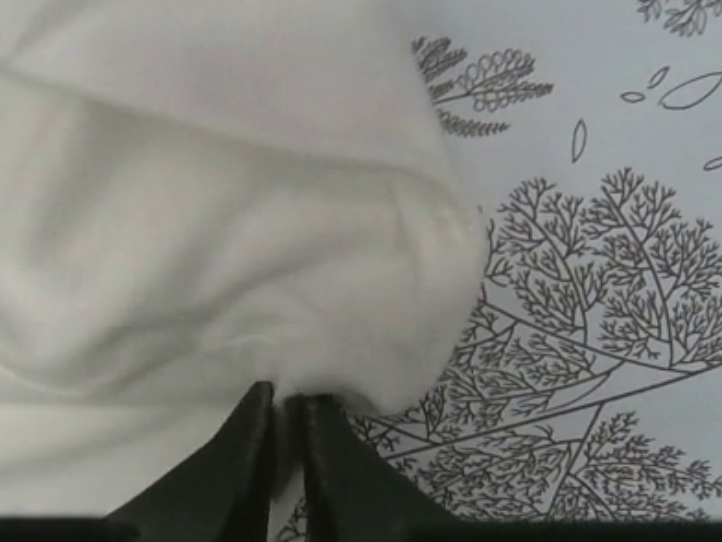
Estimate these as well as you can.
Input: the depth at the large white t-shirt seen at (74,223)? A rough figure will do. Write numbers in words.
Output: fourteen centimetres
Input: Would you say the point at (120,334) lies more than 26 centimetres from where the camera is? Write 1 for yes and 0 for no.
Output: 0
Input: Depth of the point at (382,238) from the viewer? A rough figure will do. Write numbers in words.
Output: fourteen centimetres
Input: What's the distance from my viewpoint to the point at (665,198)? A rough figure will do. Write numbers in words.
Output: fourteen centimetres
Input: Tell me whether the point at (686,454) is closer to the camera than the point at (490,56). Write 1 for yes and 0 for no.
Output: 0
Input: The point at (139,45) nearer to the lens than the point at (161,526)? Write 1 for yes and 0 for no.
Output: 0
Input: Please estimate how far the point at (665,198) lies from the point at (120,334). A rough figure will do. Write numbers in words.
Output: eleven centimetres
